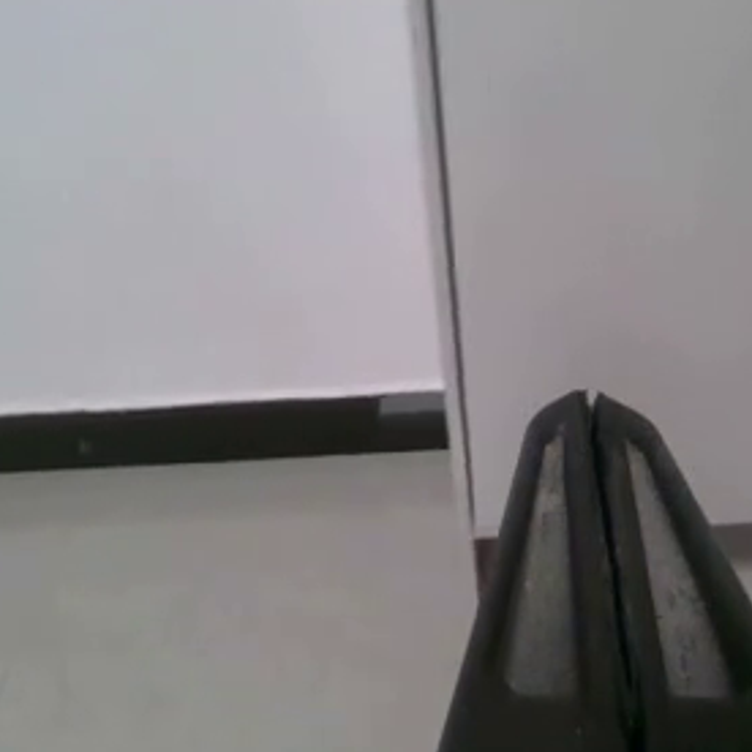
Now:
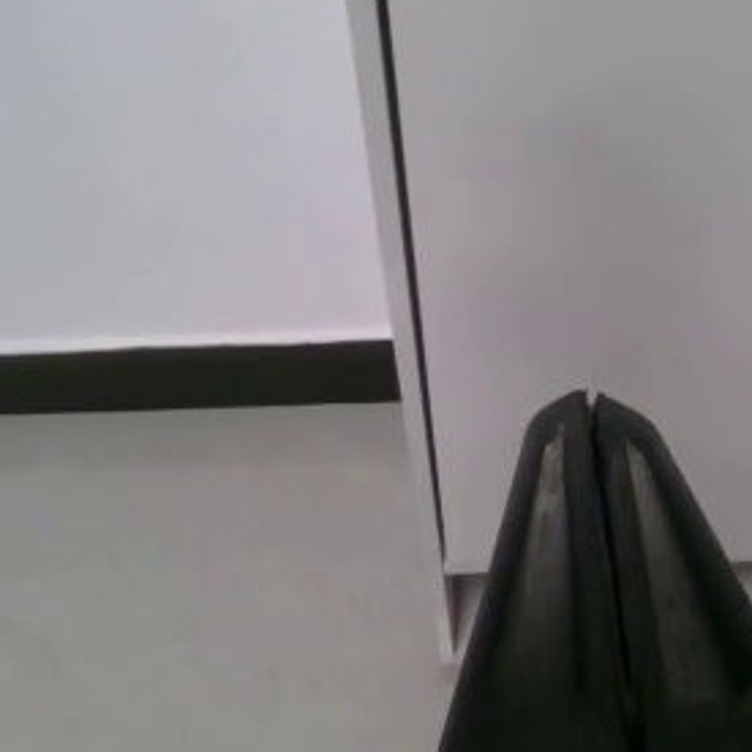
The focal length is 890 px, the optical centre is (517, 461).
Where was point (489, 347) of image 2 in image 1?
[516, 322]
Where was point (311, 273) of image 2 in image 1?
[363, 335]
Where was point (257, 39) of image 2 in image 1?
[331, 149]
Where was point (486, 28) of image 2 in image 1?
[514, 91]
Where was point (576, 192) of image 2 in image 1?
[574, 200]
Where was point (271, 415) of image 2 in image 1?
[325, 459]
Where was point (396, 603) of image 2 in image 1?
[436, 598]
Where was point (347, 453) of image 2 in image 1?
[390, 486]
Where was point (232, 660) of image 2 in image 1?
[300, 646]
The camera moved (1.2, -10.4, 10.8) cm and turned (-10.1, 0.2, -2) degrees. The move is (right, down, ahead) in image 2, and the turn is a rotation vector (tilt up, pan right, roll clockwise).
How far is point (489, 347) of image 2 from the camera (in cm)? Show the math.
In image 1: (516, 322)
Lens distortion: small
With the camera's turn undone = (516, 322) rotated by (10.1, -0.2, 2) degrees = (521, 155)
Shift in y = 155 − 347 = -192 px
Pixels from centre = 155 − 461 = -306 px
Depth = (focal length × move down − pixels from centre × move ahead) / shift = (890 × (-10.4) − (-306) × 10.8) / (-192) = (-9256 − (-3304.8)) / (-192) = -5951.2 / (-192) = 31.0 cm
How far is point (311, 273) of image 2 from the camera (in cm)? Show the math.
In image 1: (363, 335)
Lens distortion: small
With the camera's turn undone = (363, 335) rotated by (10.1, -0.2, 2) degrees = (361, 163)
Shift in y = 163 − 273 = -110 px
Pixels from centre = 163 − 461 = -298 px
Depth = (focal length × move down − pixels from centre × move ahead) / shift = (890 × (-10.4) − (-298) × 10.8) / (-110) = (-9256 − (-3218.4)) / (-110) = -6037.6 / (-110) = 54.9 cm
